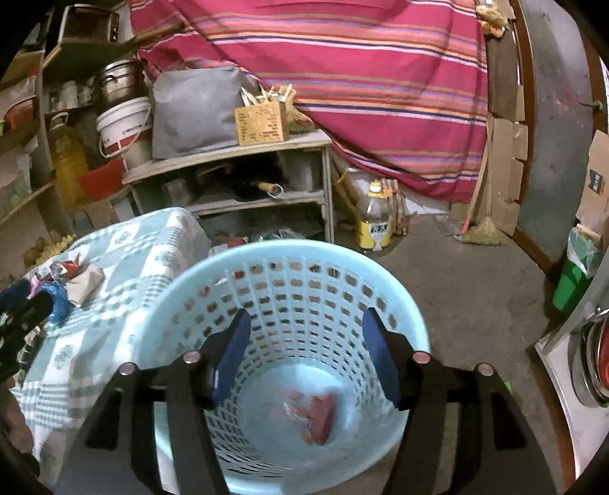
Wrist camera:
Seen from the camera, the reddish wrappers seen at (313,413) lies at a depth of 10.4in.
From the viewpoint of this photo, the point at (434,264) is 38.4in away.
Looking through the camera, the point at (385,221) is about 38.8in away.
Along the camera's viewing axis, the pale blue perforated plastic basket seen at (400,316) is 7.4in out.
The point at (147,199) lies at roughly 30.6in from the camera.
